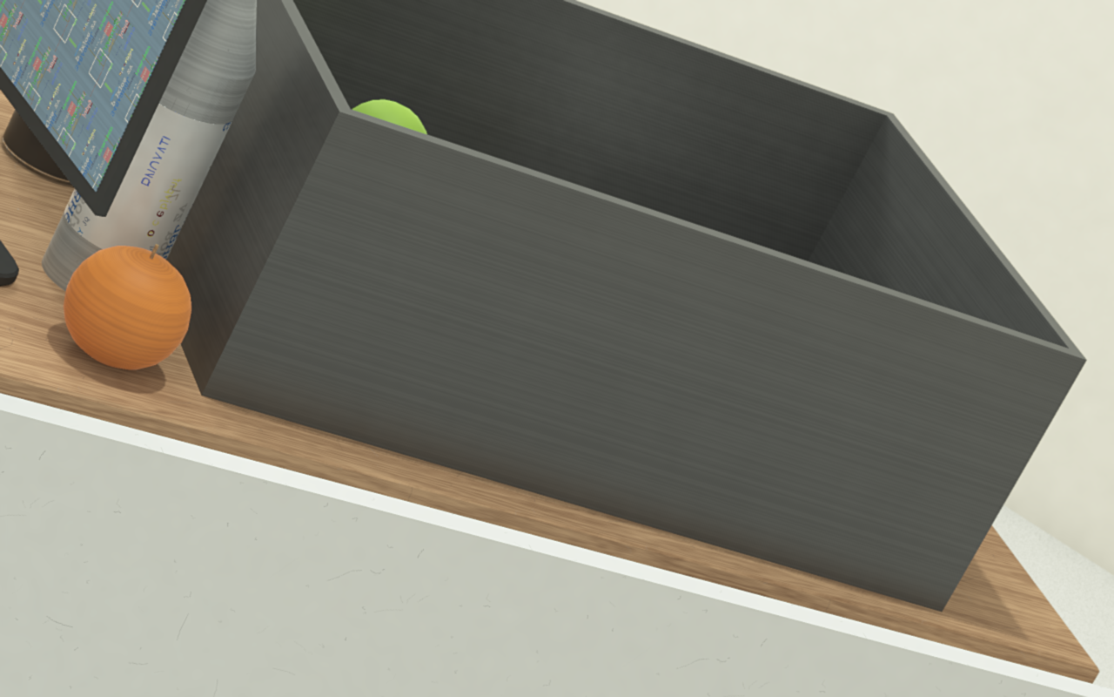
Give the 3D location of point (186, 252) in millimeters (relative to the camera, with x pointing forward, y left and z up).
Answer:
(2752, 254, 66)

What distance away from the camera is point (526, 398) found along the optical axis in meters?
2.729

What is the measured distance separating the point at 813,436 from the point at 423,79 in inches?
17.50

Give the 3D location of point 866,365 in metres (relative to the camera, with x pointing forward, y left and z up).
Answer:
(2.793, -0.215, -0.012)

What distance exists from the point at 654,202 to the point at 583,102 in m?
0.112

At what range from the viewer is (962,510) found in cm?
287.9

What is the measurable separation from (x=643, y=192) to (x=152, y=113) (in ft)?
2.533

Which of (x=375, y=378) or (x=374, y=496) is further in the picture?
(x=375, y=378)

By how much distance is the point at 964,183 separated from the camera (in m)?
5.899

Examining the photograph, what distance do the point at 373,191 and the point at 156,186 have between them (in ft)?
0.517

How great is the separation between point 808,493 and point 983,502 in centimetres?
13.6

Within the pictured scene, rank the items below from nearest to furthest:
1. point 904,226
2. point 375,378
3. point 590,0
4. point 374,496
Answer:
1. point 374,496
2. point 375,378
3. point 904,226
4. point 590,0

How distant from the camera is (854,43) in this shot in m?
5.930

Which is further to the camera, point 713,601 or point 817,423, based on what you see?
point 817,423

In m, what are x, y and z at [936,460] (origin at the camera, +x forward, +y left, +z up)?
(2.850, -0.269, -0.079)

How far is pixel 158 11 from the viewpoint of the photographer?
7.963ft

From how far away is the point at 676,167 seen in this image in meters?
3.133

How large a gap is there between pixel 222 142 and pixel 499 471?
0.295 metres

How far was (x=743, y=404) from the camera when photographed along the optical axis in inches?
109.48

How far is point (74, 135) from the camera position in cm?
248.2

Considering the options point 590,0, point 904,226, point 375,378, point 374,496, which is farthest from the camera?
point 590,0

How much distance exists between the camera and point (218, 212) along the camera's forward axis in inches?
107.06
